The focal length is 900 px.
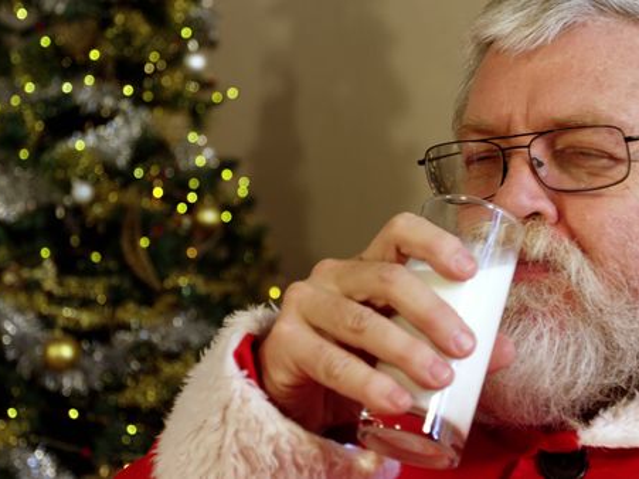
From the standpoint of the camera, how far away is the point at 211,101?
8.53 feet

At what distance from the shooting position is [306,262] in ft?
10.7

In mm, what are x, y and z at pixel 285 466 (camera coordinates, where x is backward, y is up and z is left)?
(-1012, -255, 38)

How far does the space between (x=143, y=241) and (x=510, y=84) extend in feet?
4.47

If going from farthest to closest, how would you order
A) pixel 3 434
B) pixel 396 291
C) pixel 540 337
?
pixel 3 434
pixel 540 337
pixel 396 291

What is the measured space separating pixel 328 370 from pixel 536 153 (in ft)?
1.57

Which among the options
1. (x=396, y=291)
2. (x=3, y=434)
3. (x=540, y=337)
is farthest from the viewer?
(x=3, y=434)

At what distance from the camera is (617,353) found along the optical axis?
1127 mm

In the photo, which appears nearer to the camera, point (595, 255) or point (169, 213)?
point (595, 255)

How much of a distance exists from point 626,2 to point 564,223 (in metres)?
0.36

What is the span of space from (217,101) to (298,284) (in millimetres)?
1698

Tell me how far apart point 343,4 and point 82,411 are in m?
1.61

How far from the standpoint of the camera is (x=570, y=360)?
1.10 m

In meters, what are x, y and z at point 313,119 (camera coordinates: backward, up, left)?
(-3.21, 0.43, 0.02)

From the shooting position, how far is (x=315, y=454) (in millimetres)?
1011

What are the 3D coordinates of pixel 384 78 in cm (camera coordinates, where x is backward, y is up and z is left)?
(-289, 52, -21)

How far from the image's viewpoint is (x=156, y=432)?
7.79 feet

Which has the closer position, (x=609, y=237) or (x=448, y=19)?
(x=609, y=237)

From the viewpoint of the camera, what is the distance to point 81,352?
91.4 inches

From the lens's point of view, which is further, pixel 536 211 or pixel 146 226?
pixel 146 226

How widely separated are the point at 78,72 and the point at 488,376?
1.73 meters

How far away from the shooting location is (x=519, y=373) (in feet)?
3.57

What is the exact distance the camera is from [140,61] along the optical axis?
2.50 metres
